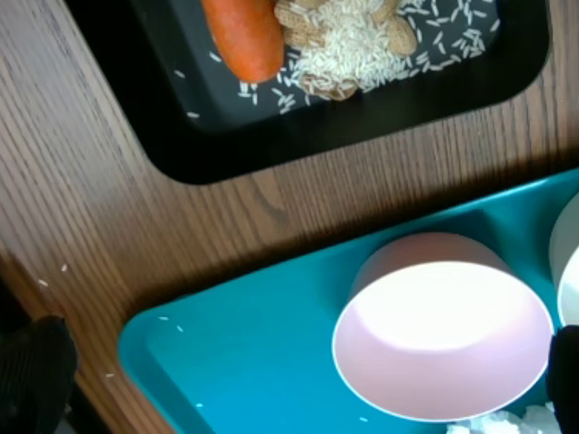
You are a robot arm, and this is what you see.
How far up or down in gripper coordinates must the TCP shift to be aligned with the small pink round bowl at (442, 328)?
down by 16.4 cm

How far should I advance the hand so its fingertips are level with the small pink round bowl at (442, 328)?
17.3 cm

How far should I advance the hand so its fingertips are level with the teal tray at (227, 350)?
18.6 cm

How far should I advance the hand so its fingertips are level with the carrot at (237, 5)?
15.4 cm

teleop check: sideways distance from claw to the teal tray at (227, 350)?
left by 6.0 cm

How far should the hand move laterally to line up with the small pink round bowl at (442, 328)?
right by 8.4 cm

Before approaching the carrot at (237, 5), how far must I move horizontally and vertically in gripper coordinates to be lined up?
left by 3.2 cm, up by 4.0 cm

